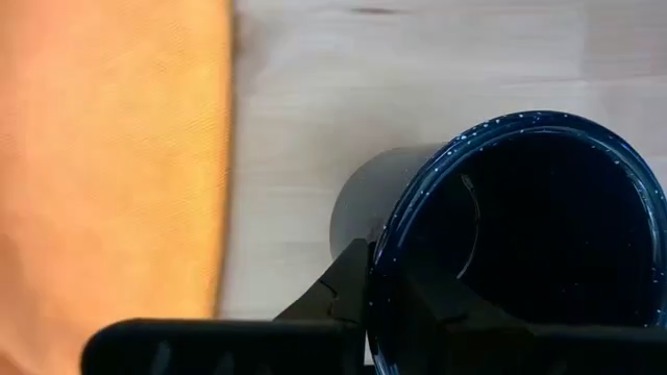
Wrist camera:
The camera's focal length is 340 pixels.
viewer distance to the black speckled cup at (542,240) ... 14.1 cm.
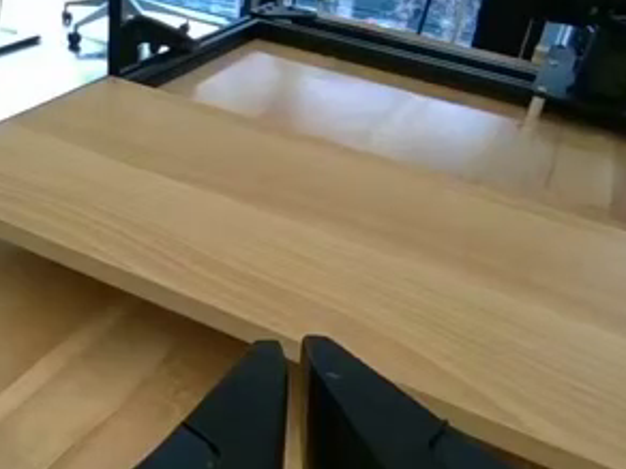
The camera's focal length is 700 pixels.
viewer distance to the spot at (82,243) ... 32.2 cm.
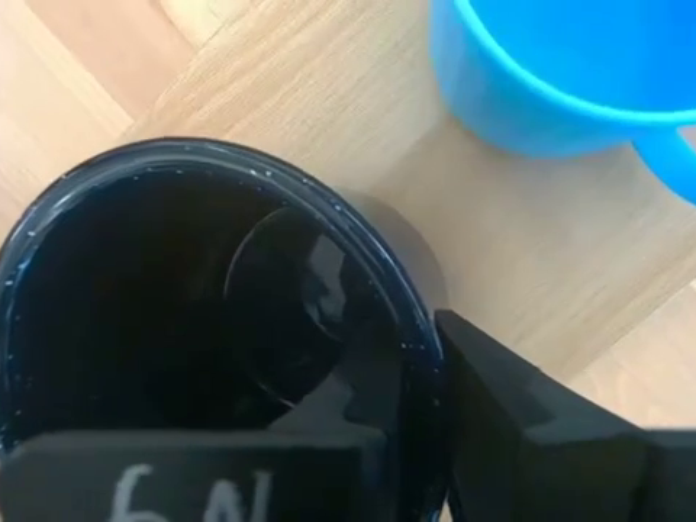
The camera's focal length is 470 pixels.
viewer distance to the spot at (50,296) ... 10.5 cm.
